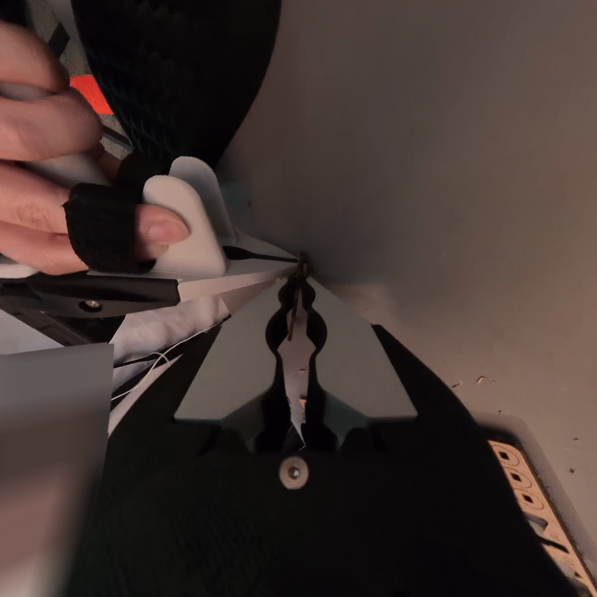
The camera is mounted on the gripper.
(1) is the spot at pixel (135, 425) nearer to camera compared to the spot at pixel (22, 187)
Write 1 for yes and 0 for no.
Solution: 1
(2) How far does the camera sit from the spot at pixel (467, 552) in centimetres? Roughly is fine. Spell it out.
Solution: four centimetres
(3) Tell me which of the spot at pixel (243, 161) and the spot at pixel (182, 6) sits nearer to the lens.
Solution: the spot at pixel (182, 6)
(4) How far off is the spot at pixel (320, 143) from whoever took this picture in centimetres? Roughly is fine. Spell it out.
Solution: eleven centimetres
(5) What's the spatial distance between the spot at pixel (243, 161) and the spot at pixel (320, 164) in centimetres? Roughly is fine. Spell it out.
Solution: six centimetres
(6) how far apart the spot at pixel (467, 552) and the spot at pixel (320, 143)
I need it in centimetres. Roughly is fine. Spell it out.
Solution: thirteen centimetres
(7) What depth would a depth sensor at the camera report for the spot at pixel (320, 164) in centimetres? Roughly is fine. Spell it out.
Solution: eleven centimetres
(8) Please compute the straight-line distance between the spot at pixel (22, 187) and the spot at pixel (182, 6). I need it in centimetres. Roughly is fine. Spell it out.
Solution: nine centimetres
